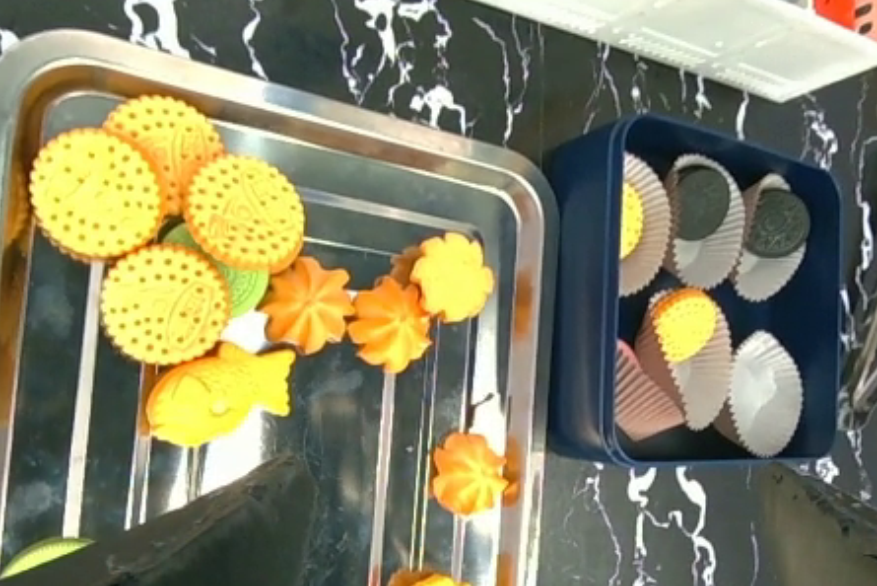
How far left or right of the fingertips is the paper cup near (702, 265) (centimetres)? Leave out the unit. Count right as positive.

9.3

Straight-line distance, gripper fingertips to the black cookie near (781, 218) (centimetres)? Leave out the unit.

39.8

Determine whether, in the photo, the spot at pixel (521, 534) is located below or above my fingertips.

below

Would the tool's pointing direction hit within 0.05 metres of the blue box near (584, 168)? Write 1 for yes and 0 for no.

0

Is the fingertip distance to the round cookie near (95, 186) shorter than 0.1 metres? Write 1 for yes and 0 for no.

0

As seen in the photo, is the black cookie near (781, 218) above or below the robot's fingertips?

above

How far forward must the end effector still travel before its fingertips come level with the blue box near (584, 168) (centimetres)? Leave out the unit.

26.6

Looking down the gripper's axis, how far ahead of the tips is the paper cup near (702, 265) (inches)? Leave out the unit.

10.8

